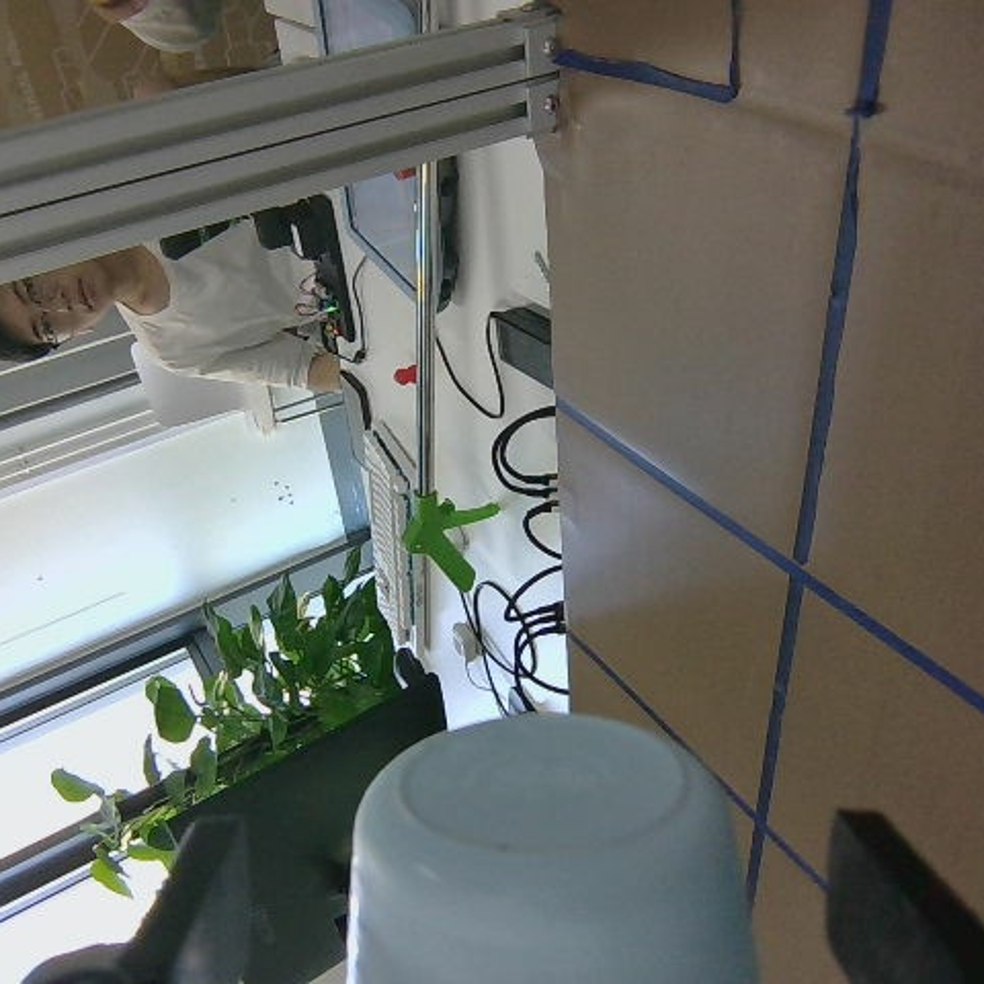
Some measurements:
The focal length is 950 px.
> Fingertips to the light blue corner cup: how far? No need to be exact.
I'd put it at 3 cm.
